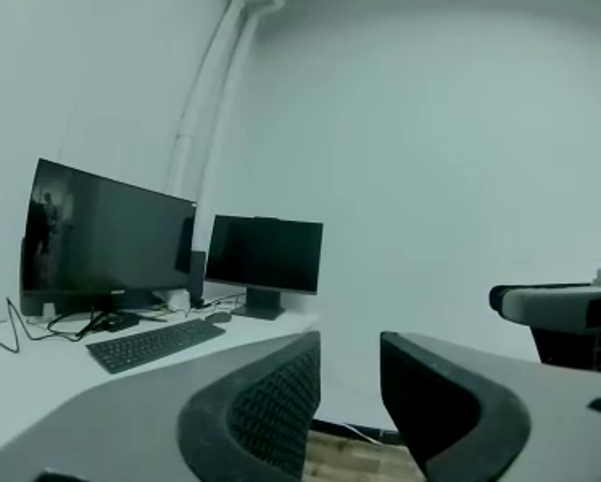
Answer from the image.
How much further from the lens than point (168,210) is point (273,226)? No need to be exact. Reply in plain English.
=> 221 mm.
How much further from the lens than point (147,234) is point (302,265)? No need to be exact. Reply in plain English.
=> 235 mm.
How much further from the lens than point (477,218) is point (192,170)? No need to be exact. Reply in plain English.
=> 256 mm.
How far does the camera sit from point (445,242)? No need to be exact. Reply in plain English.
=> Approximately 1076 mm.
